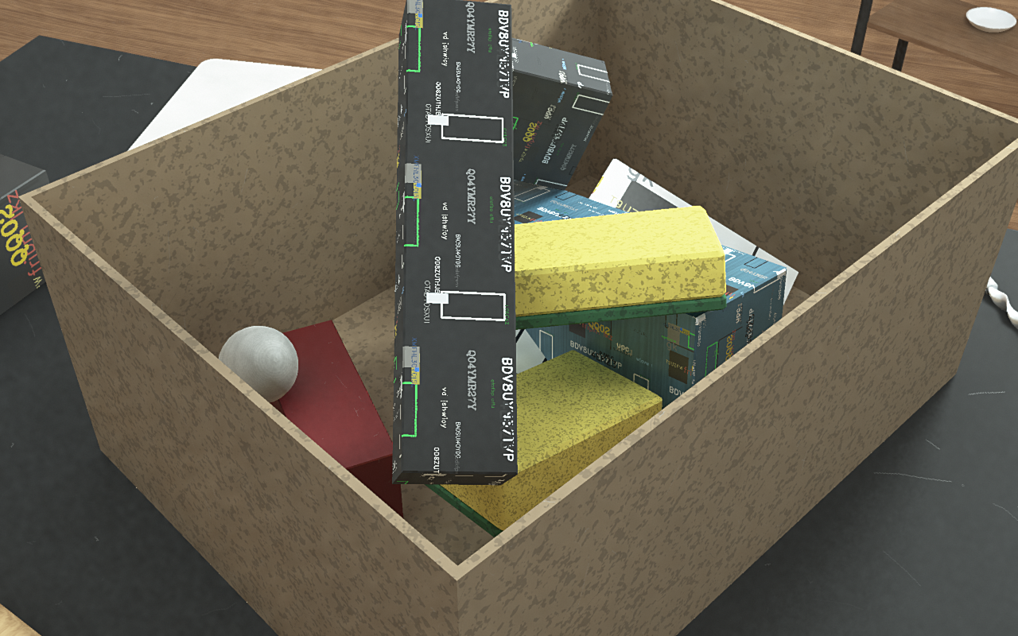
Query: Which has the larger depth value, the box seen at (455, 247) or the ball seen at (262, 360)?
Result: the ball
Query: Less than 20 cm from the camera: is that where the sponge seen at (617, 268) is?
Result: no
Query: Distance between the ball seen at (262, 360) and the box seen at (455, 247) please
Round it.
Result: about 15 cm
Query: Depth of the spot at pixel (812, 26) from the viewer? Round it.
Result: about 252 cm
